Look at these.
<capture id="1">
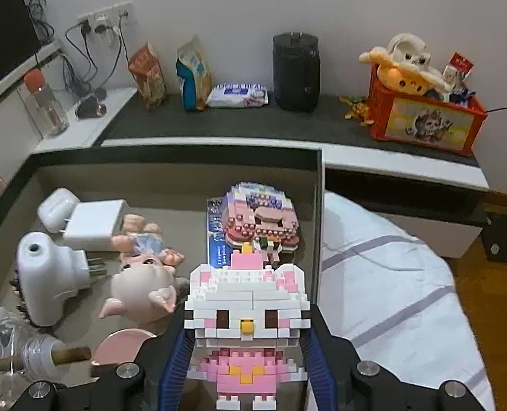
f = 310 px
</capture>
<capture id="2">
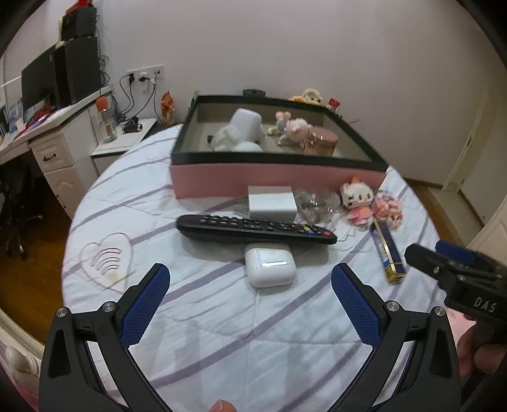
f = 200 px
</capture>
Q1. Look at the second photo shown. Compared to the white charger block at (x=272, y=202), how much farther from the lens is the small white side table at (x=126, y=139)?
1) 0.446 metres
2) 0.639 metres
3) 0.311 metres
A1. 2

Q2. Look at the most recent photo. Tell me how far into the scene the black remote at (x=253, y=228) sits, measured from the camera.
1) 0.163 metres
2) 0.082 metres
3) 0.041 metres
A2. 1

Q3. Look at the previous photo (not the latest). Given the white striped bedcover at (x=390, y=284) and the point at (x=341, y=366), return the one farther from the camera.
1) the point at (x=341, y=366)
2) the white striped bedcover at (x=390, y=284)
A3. 2

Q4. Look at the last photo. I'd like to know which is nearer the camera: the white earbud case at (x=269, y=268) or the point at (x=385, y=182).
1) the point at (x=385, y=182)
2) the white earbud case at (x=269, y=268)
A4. 2

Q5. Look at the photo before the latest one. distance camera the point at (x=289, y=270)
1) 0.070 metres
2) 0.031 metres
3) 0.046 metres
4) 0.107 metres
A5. 4

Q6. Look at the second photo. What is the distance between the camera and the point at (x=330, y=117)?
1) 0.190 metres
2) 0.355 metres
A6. 2

